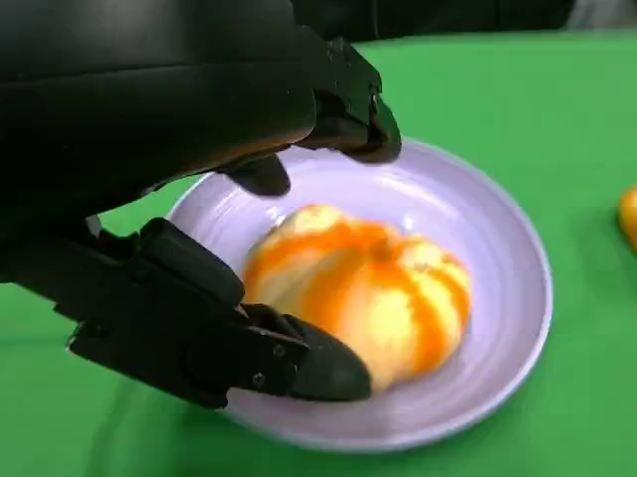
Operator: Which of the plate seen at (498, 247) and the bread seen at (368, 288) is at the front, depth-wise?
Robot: The bread.
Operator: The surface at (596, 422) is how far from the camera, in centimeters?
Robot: 16.4cm.
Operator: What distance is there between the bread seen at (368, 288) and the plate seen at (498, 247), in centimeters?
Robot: 10.2cm.
